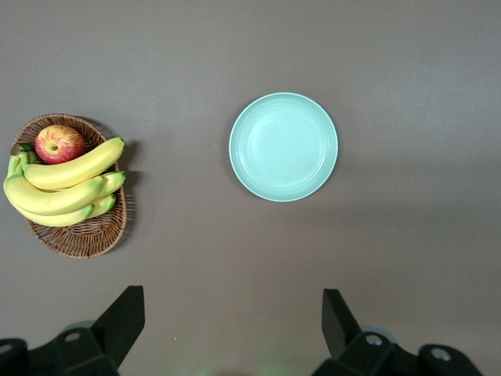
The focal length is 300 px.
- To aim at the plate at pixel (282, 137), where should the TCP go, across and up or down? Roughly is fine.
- Right by 7 centimetres, then up by 13 centimetres.
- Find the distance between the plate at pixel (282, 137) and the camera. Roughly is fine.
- 57 centimetres.
